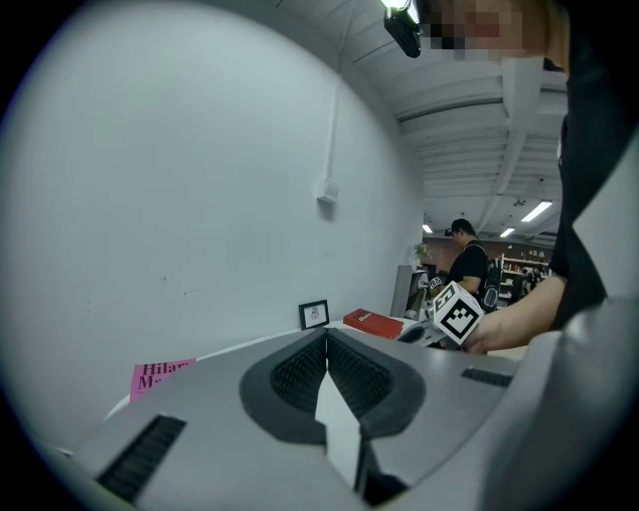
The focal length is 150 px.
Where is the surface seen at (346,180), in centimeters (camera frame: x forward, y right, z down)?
(72.0, 13.7, -38.2)

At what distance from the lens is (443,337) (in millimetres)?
195

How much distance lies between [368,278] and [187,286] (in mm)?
910

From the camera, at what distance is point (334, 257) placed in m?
0.708

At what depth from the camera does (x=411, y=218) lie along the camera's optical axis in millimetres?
1480

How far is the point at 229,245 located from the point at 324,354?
0.422m

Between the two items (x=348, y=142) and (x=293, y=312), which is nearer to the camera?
(x=293, y=312)

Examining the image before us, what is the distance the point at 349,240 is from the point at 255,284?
19.89 inches

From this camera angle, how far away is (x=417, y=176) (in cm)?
164.2

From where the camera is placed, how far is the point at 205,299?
369 mm

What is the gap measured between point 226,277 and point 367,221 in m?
0.779

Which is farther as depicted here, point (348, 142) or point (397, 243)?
point (397, 243)

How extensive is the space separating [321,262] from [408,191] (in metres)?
1.345

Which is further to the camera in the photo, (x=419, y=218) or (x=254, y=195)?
(x=419, y=218)

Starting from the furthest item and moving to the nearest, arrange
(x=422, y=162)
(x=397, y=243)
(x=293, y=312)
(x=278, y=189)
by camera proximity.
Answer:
(x=422, y=162)
(x=397, y=243)
(x=293, y=312)
(x=278, y=189)

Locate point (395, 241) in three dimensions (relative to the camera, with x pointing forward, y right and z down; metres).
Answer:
(1.214, 0.652, -0.117)

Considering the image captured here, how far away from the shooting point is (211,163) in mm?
342

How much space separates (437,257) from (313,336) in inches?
256.93

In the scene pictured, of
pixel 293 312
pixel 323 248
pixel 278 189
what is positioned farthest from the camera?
pixel 323 248

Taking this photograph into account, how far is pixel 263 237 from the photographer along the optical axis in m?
0.476

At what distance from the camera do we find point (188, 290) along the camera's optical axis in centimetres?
33.7

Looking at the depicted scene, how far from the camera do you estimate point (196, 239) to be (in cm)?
34.7

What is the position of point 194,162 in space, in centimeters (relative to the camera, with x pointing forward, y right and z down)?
(31.0, -34.3, -25.6)
